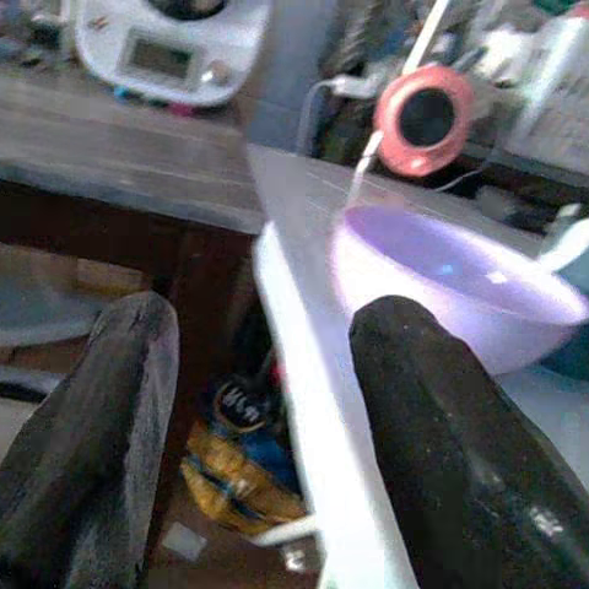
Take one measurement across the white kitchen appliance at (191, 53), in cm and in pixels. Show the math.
Actual size ~ 27.1 cm
Edge pixels: (79, 53), (258, 53)
Apparent size = 258 - 79 = 179 px
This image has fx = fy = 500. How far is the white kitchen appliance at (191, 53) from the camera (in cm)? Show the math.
Distance = focal length * actual size / apparent size = 500 * 27.1 / 179 = 75.7 cm
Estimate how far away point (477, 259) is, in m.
0.334
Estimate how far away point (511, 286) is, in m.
0.315
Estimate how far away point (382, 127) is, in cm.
72.1
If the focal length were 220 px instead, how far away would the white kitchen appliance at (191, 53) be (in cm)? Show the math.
Distance = focal length * actual size / apparent size = 220 * 27.1 / 179 = 33.3 cm
